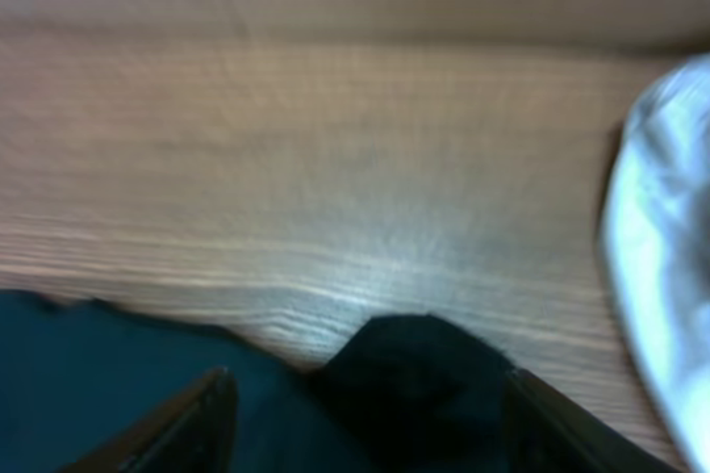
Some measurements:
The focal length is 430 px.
1. Along the line the hand is pointing, how far ahead of the fingertips does the cloth at 696,222 lie (inches)? Digits only.
3.8
2. I need to center on the cloth at 696,222. Shift left or right?
right
